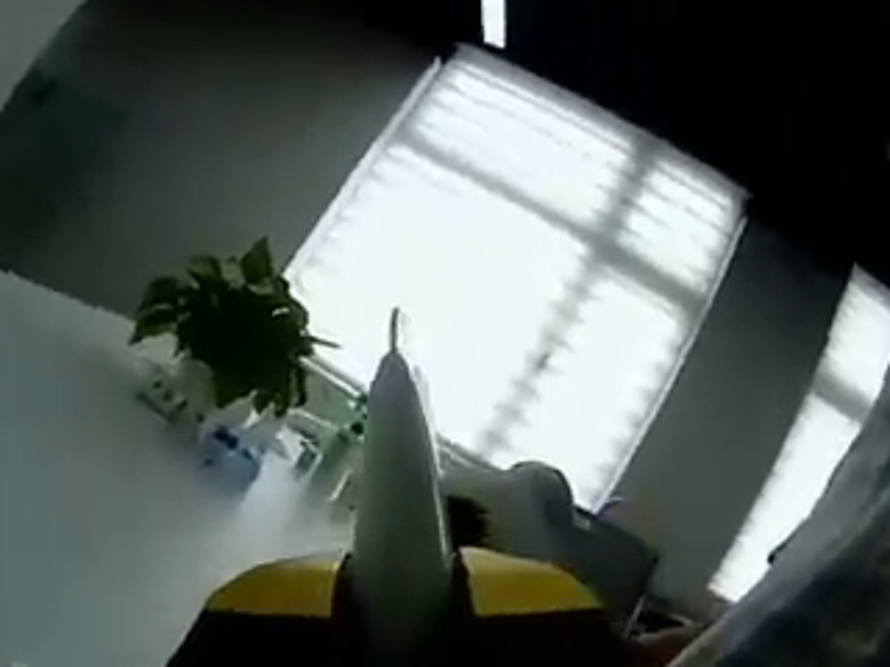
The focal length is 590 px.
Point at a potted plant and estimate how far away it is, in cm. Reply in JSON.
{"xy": [232, 315], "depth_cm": 107.1}
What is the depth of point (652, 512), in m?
2.19
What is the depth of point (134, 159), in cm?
280.4
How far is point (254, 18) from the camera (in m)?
2.97
